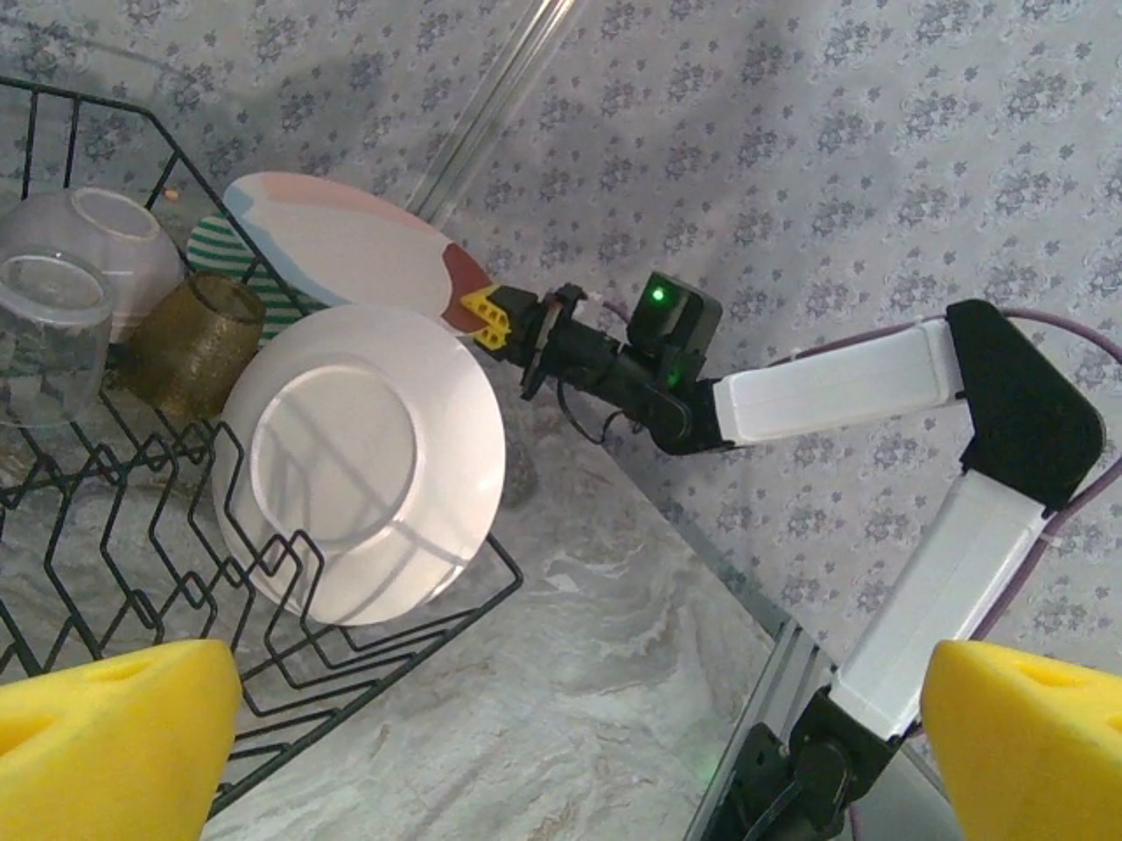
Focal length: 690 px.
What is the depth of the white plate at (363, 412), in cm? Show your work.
Real span ≈ 19.2 cm
Edges: (338, 622), (380, 308)
Span in the image = √((380 - 338)² + (622 - 308)²) = 317 px
Distance = focal length × real span / span in the image = 690 × 19.2 / 317 = 41.8 cm
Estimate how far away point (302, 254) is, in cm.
57.6
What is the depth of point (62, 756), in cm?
6.4
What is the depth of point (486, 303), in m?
0.620
